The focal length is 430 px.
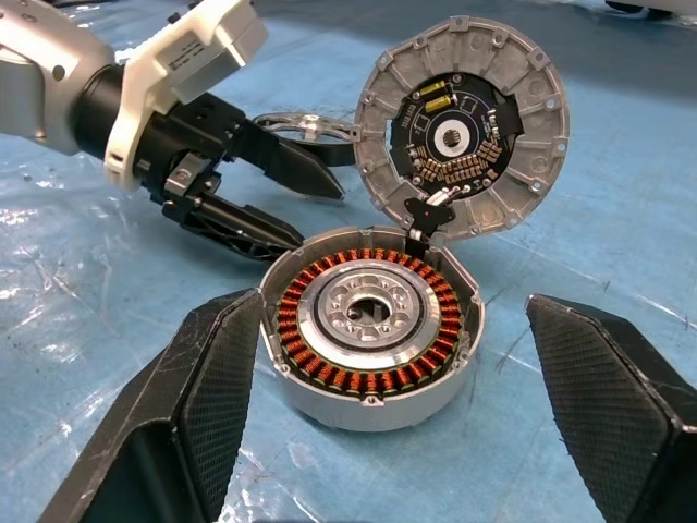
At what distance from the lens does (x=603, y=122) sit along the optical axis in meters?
0.344

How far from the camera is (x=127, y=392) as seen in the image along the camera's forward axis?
64 mm

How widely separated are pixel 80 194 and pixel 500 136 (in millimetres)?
288

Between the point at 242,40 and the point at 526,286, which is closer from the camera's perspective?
the point at 242,40

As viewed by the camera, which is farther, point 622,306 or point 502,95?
point 622,306

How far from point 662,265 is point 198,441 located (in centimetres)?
25.5

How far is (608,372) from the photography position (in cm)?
7.3

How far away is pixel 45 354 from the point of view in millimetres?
212

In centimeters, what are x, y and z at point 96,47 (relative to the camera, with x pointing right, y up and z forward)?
(-12.1, 10.7, 20.8)

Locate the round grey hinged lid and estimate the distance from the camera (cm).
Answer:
(466, 126), 18.5 cm

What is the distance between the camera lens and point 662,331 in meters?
0.199

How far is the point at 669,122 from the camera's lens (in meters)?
0.339

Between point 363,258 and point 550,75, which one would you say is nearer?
point 550,75

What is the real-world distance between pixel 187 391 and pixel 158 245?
221 mm

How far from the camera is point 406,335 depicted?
172mm

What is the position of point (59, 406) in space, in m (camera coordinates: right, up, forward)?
(-0.128, -0.063, 0.192)

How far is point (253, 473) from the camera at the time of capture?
0.167 m

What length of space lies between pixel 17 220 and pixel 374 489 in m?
0.292
